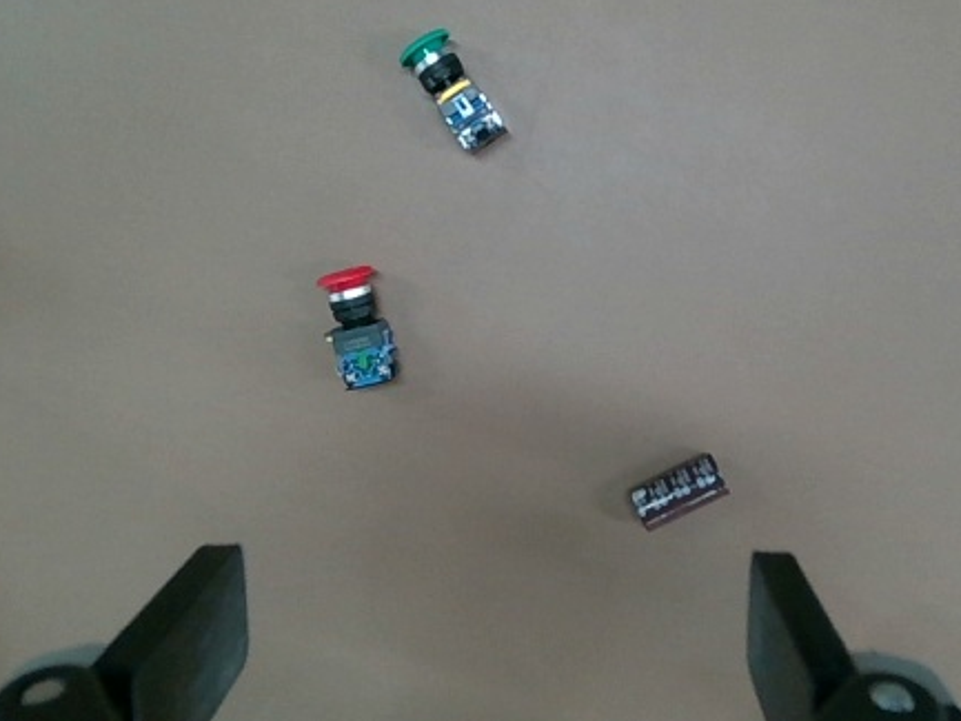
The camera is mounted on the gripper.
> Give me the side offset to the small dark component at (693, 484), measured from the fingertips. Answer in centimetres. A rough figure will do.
10 to the right
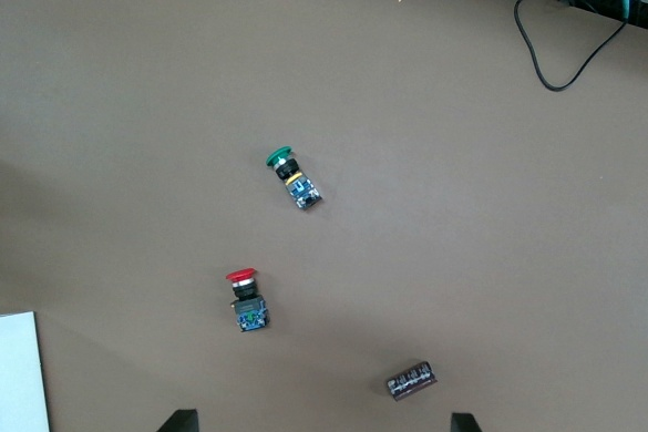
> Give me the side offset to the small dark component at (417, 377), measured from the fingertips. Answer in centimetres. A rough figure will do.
9 to the right
